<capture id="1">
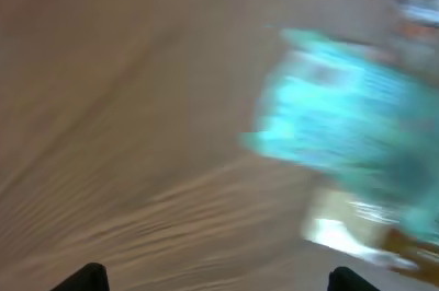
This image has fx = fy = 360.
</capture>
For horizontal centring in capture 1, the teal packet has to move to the left.
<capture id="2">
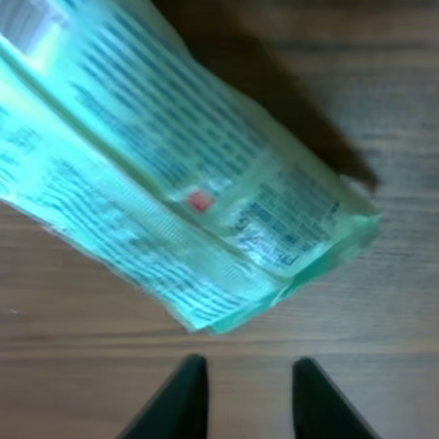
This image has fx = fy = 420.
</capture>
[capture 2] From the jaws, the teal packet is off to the left as seen in the photo.
